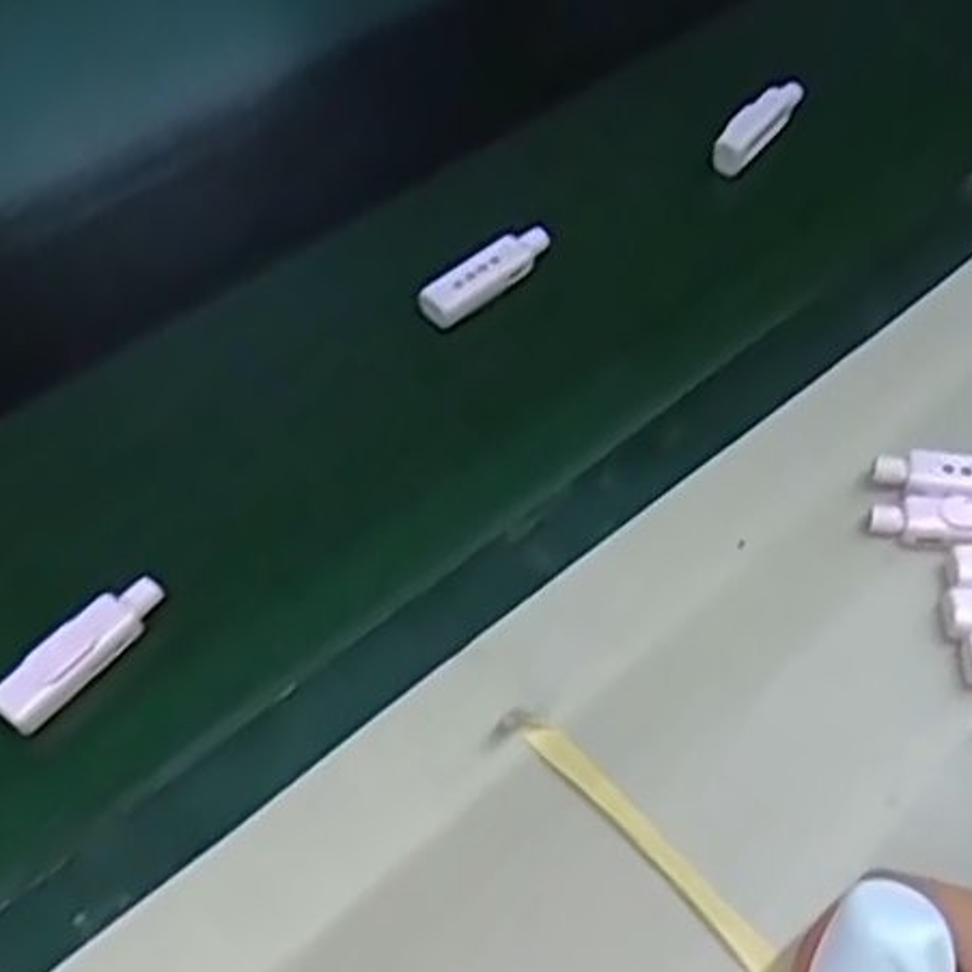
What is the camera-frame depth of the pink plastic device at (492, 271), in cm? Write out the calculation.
Edge pixels: (424, 316), (548, 234)
Actual span across the view ≈ 5.7 cm
Span in pixels = √((548 − 424)² + (316 − 234)²) = 149 px
Focal length ≈ 1240 px
Distance = focal length × actual span ÷ span in pixels = 1240 × 5.7 ÷ 149 = 47.4 cm
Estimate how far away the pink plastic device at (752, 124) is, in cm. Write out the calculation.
Edge pixels: (797, 81), (713, 168)
Actual span across the view ≈ 5.1 cm
Span in pixels = √((797 − 713)² + (168 − 81)²) = 121 px
Distance = focal length × actual span ÷ span in pixels = 1240 × 5.1 ÷ 121 = 52.3 cm
